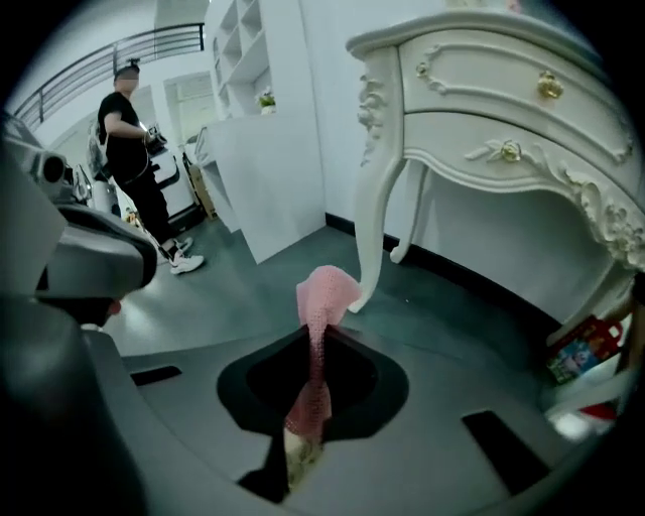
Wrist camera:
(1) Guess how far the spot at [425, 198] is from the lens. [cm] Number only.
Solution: 54.8
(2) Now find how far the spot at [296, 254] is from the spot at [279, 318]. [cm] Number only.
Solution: 40.7
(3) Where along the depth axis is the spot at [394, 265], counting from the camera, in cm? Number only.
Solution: 73.3
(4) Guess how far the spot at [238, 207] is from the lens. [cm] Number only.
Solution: 67.6
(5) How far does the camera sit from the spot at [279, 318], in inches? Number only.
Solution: 24.0
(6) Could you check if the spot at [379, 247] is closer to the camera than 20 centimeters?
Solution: No
